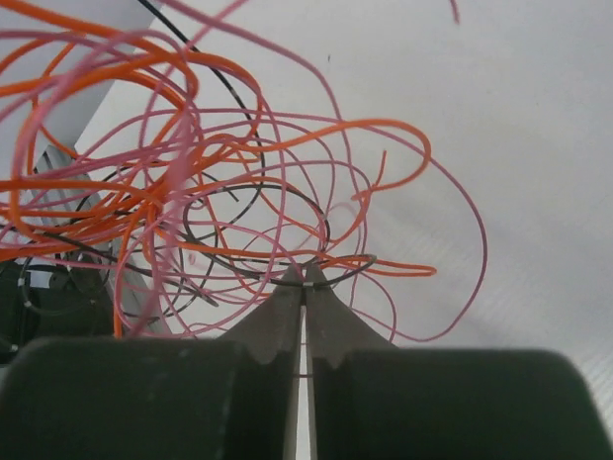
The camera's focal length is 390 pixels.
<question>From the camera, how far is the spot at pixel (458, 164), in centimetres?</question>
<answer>24.6</answer>
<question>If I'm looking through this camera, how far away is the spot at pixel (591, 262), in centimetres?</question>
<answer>19.8</answer>
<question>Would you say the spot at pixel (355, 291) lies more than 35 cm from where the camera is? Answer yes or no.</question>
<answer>no</answer>
